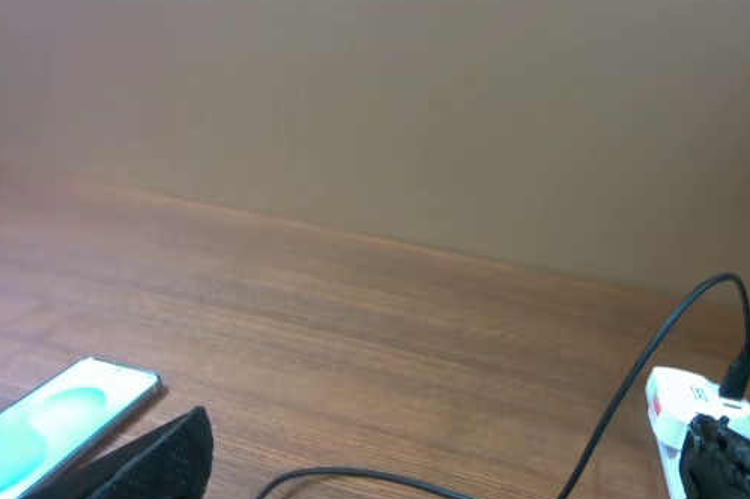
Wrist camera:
tool tip to the phone, in tool frame
Measure in centimeters. Just the number. Use signs: + is left and down and forward. [+25.3, +14.9, +14.5]
